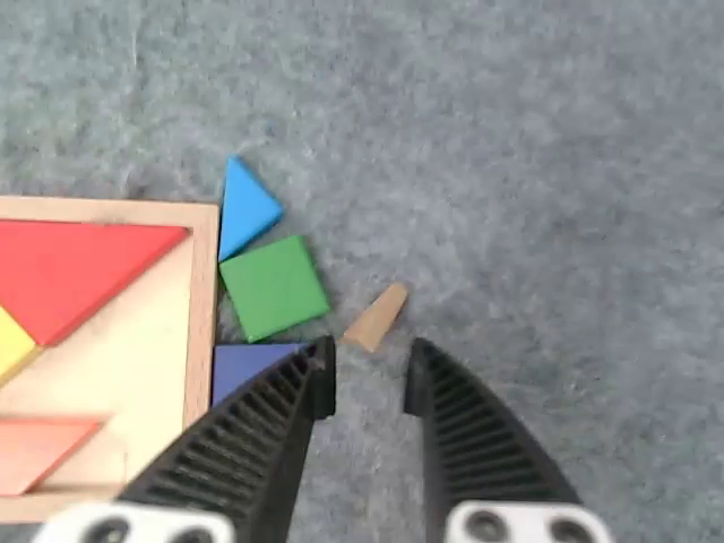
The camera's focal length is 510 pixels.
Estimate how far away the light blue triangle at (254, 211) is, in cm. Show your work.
True span ≈ 2.5 cm
Edge pixels: (222, 208), (280, 214)
Span in pixels = √((280 − 222)² + (214 − 208)²) = 58 px
Distance from the camera = focal length × true span / span in pixels = 510 × 2.5 / 58 = 22.0 cm
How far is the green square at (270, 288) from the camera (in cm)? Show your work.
True span ≈ 3.5 cm
Edge pixels: (234, 303), (314, 271)
Span in pixels = √((314 − 234)² + (303 − 271)²) = 86 px
Distance from the camera = focal length × true span / span in pixels = 510 × 3.5 / 86 = 20.8 cm
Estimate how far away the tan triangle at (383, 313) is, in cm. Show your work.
True span ≈ 3.2 cm
Edge pixels: (358, 343), (405, 288)
Span in pixels = √((405 − 358)² + (343 − 288)²) = 72 px
Distance from the camera = focal length × true span / span in pixels = 510 × 3.2 / 72 = 22.7 cm
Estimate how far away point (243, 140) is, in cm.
22.9
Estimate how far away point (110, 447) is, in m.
0.195
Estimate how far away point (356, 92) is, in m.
0.241
